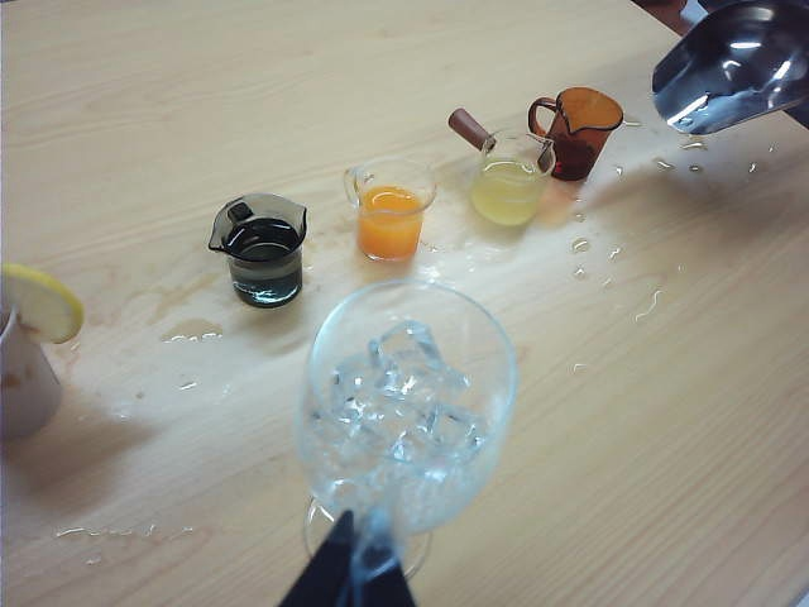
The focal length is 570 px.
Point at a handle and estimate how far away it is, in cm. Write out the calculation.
Position in the image: (464, 125)
Edge pixels: (452, 112), (483, 144)
Apparent span = √((483 - 452)² + (144 - 112)²) = 45 px
Real span ≈ 4.0 cm
Depth = focal length × real span / apparent span = 570 × 4.0 / 45 = 50.7 cm
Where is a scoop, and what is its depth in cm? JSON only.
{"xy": [737, 68], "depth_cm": 49.7}
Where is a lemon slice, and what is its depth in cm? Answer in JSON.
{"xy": [52, 312], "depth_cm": 29.7}
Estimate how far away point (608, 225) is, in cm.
50.6
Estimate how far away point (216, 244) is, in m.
0.369
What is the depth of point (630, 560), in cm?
34.7
